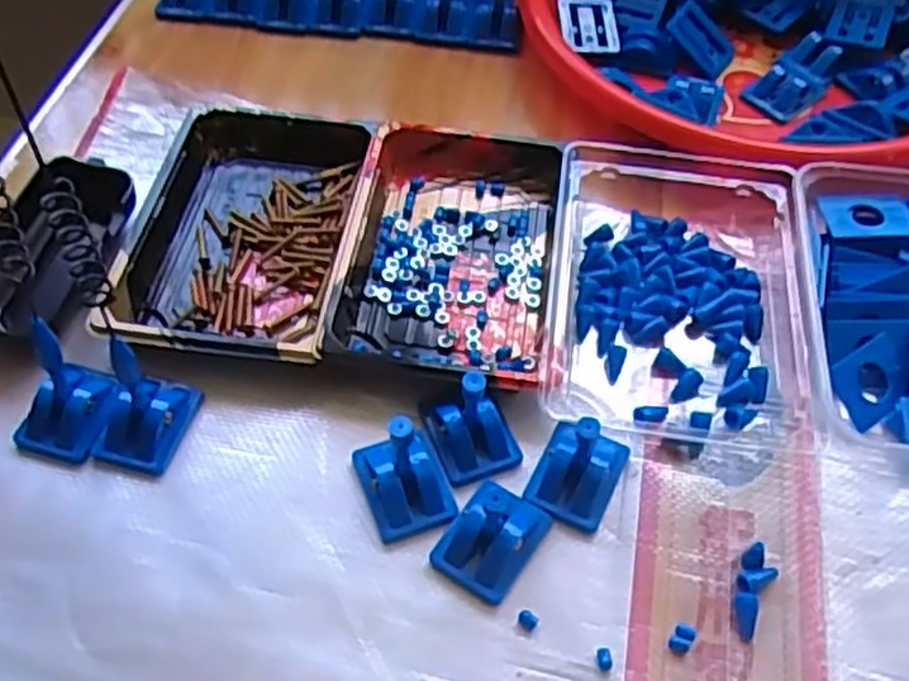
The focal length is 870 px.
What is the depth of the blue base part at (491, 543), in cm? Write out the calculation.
Opposite edges: (521, 497), (462, 587)
Physical size ~ 4.3 cm
Size in the image = sqrt((521 - 462)**2 + (587 - 497)**2) = 108 px
Distance from the camera = focal length * physical size / size in the image = 870 * 4.3 / 108 = 34.6 cm
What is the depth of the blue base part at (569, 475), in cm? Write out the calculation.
Opposite edges: (597, 420), (550, 515)
Physical size ~ 4.4 cm
Size in the image = sqrt((597 - 550)**2 + (515 - 420)**2) = 106 px
Distance from the camera = focal length * physical size / size in the image = 870 * 4.4 / 106 = 36.1 cm
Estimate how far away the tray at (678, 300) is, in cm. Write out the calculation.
Opposite edges: (686, 154), (686, 446)
Physical size ~ 14.1 cm
Size in the image = 446 - 154 = 292 px
Distance from the camera = focal length * physical size / size in the image = 870 * 14.1 / 292 = 42.0 cm
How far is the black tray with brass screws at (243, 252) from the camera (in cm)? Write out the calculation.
Opposite edges: (270, 113), (206, 352)
Physical size ~ 12.6 cm
Size in the image = sqrt((270 - 206)**2 + (352 - 113)**2) = 247 px
Distance from the camera = focal length * physical size / size in the image = 870 * 12.6 / 247 = 44.4 cm
